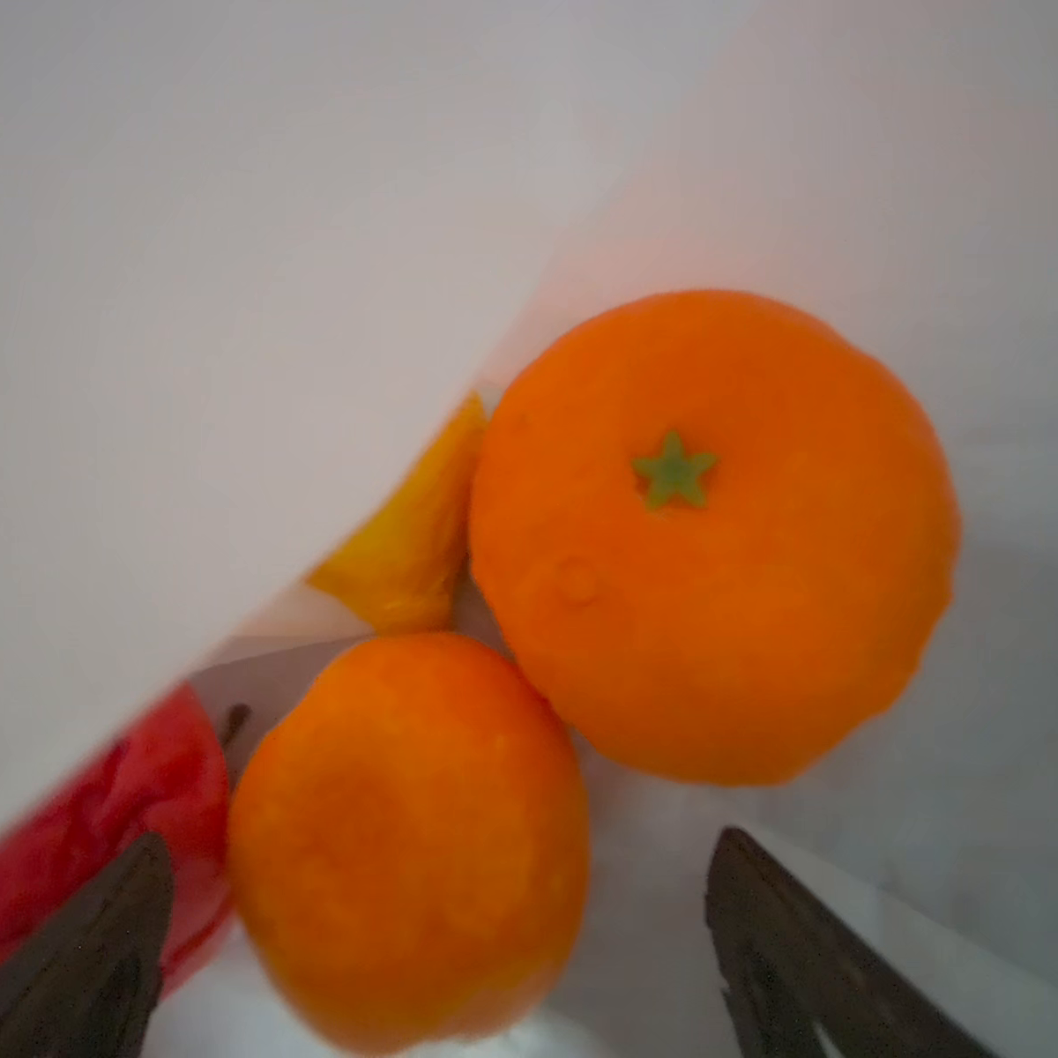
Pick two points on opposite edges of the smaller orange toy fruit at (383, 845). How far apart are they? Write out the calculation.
Actual size ≈ 6.1 cm
Edges: (228, 861), (588, 825)
Apparent size = √((588 − 228)² + (861 − 825)²) = 362 px
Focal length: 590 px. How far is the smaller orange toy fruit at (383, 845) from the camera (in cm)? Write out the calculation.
Distance = focal length × actual size ÷ apparent size = 590 × 6.1 ÷ 362 = 9.9 cm
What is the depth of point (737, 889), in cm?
8.5
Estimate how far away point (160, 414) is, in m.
0.184
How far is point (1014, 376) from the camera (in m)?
0.113
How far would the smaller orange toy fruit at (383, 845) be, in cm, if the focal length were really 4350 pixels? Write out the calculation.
Distance = focal length × actual size ÷ apparent size = 4350 × 6.1 ÷ 362 = 73.3 cm
